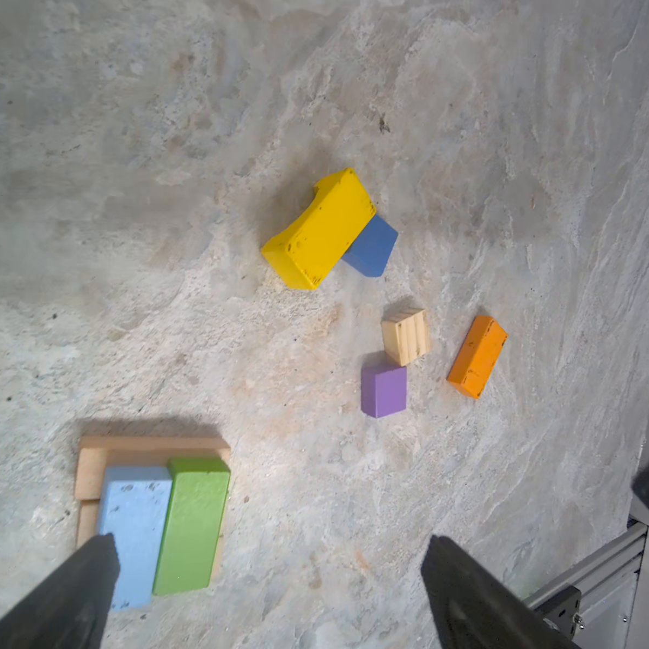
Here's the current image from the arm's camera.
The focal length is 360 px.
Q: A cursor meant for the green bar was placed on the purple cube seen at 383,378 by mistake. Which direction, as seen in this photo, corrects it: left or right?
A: left
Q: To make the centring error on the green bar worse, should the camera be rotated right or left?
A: right
